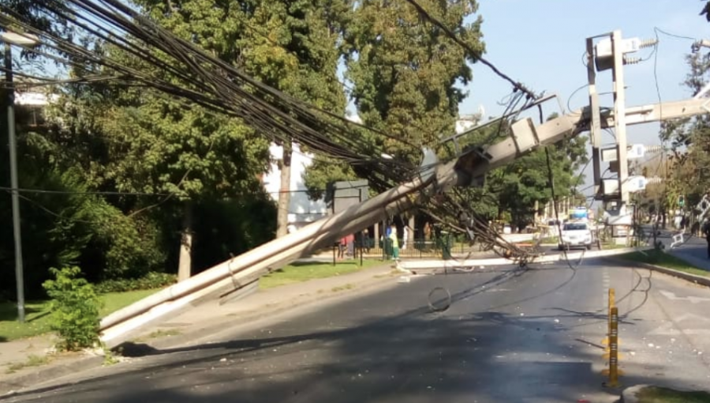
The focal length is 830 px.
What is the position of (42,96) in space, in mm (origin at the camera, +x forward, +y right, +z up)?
(27953, -10524, 3517)

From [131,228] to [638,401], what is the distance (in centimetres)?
1889

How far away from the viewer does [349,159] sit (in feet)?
38.8

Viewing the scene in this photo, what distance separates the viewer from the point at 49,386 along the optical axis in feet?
35.4

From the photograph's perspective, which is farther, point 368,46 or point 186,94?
point 368,46

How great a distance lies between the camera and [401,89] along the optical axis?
45.5 metres

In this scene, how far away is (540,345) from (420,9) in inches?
225

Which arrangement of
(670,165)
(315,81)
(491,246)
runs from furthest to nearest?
1. (315,81)
2. (670,165)
3. (491,246)

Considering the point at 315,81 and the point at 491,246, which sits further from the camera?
the point at 315,81

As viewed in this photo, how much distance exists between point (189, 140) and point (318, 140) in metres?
11.6

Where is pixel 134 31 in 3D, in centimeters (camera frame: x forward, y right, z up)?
(946, -251, 194)

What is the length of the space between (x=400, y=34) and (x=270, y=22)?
68.7 feet

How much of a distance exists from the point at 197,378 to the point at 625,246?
632 inches

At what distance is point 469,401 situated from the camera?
8977 mm

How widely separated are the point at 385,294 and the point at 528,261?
8.82m

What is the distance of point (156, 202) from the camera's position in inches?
1011

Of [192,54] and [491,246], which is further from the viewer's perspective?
[491,246]

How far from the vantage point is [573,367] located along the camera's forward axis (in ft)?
36.6

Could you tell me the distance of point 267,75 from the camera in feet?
78.1

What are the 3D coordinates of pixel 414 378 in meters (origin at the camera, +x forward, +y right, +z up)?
(10.36, 0.74, -2.21)

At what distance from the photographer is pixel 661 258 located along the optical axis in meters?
35.3

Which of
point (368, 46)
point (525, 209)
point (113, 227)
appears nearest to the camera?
point (113, 227)

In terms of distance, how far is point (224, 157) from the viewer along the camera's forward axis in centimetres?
2380
